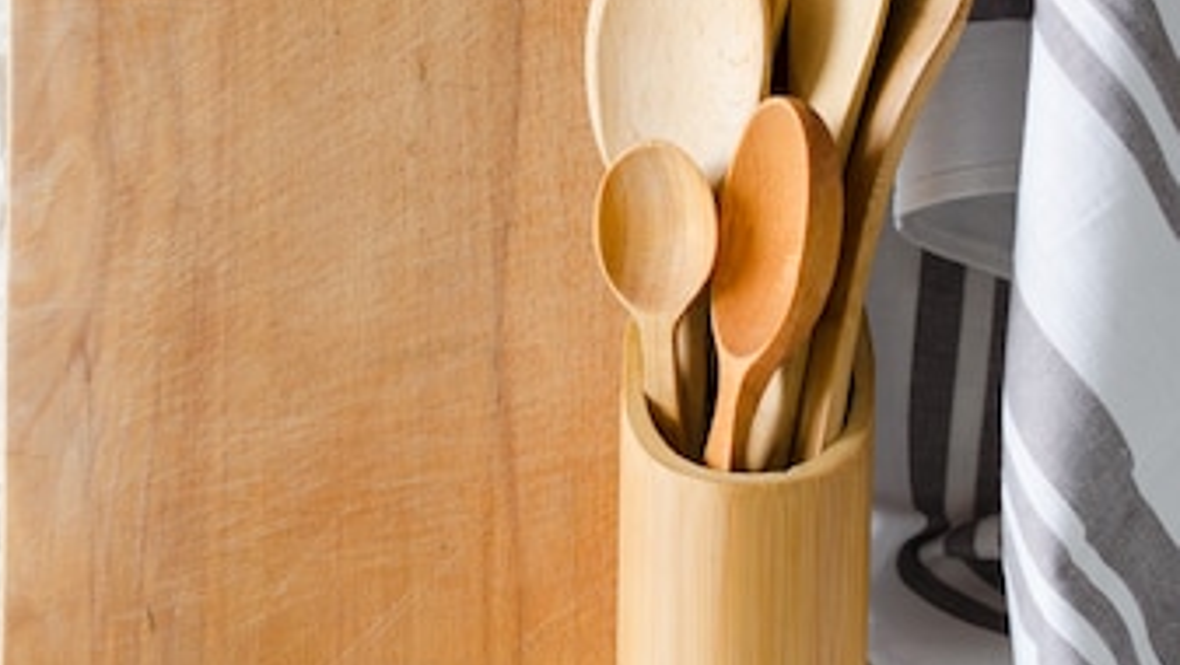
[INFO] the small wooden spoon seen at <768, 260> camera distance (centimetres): 105.8
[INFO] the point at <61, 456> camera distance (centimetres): 117.0
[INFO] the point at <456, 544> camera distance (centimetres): 117.0
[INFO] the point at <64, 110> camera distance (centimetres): 116.8
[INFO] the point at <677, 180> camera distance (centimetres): 106.0
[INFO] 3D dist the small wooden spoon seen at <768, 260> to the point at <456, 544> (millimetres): 170
